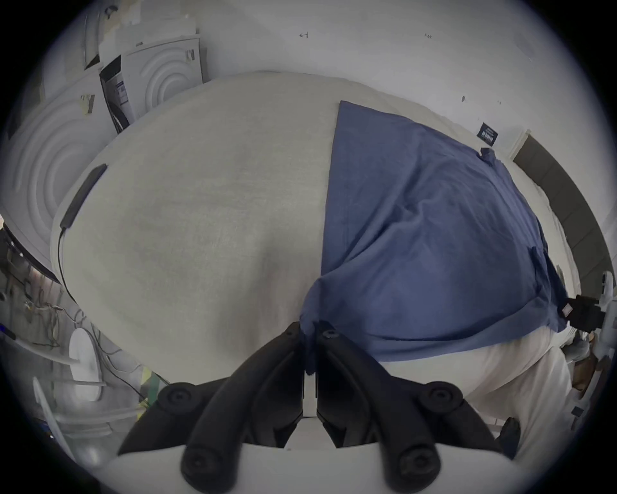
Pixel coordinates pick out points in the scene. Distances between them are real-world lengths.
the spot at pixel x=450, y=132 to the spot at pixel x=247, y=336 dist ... 73.1 centimetres
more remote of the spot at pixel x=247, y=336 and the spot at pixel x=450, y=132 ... The spot at pixel x=450, y=132
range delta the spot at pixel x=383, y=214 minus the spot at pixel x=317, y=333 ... 7.1 centimetres
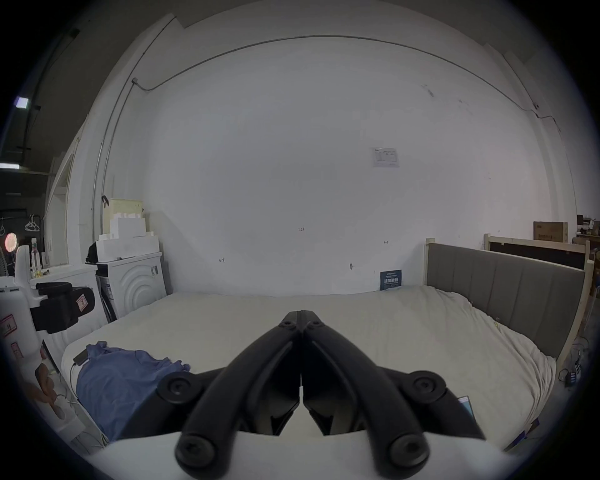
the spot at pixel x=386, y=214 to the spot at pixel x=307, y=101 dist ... 110.2 centimetres
